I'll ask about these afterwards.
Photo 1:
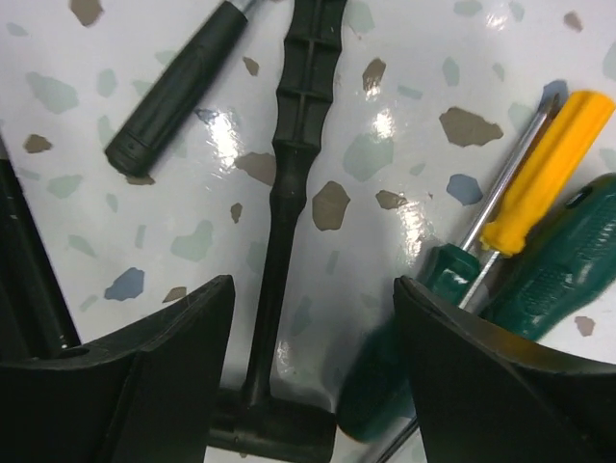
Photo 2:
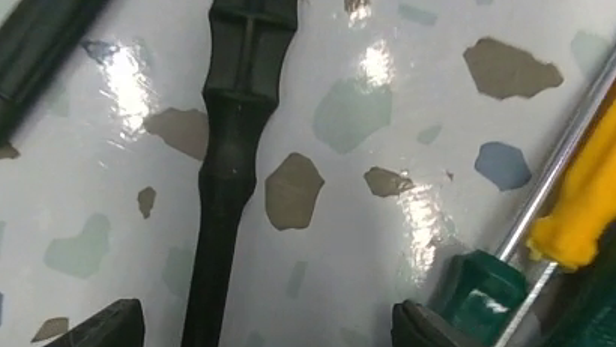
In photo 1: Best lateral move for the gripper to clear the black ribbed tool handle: right.
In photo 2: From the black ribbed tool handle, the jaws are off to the right as seen in the photo.
